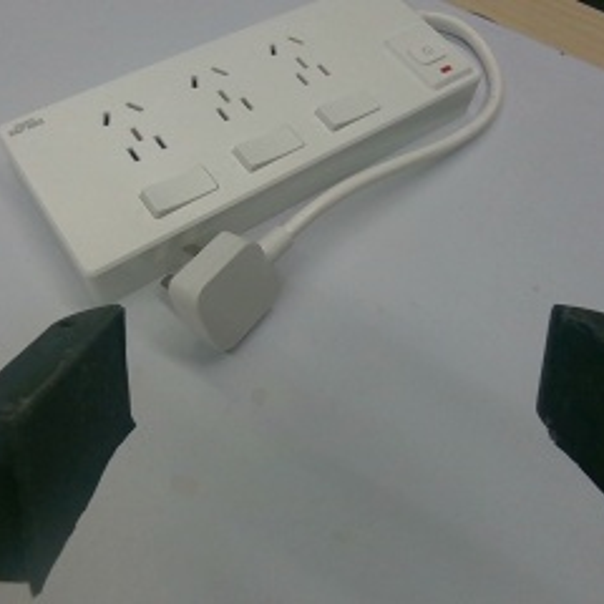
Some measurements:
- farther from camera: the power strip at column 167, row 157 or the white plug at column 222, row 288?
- the power strip
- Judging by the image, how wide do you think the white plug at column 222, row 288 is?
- 0.038 m
